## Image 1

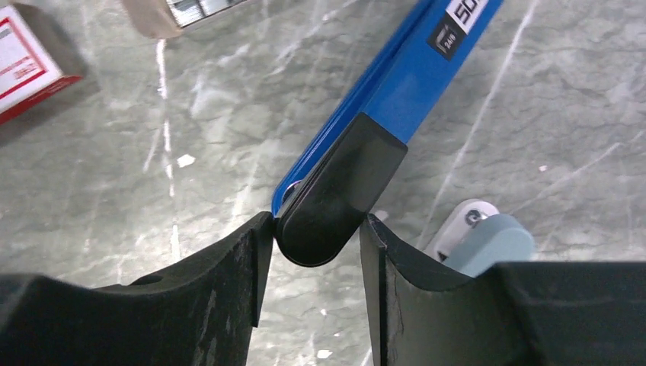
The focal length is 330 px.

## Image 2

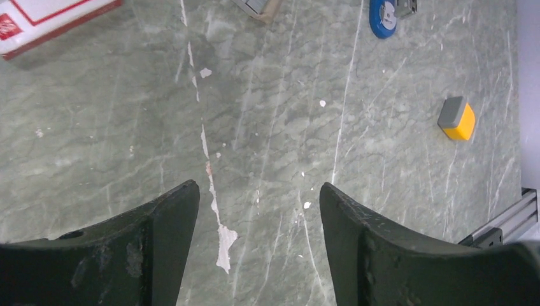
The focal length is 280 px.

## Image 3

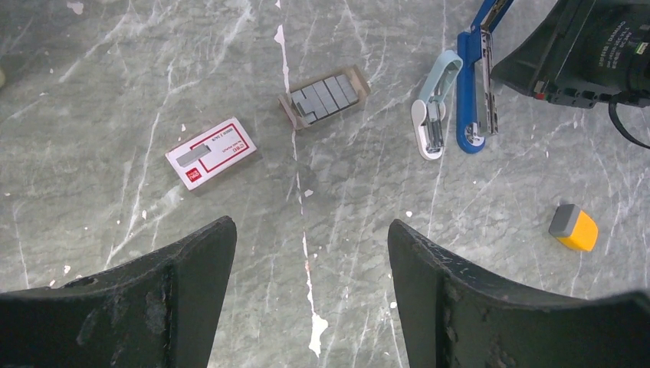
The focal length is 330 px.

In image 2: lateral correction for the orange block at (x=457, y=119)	24.3cm to the right
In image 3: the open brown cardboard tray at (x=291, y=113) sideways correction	2.7cm to the left
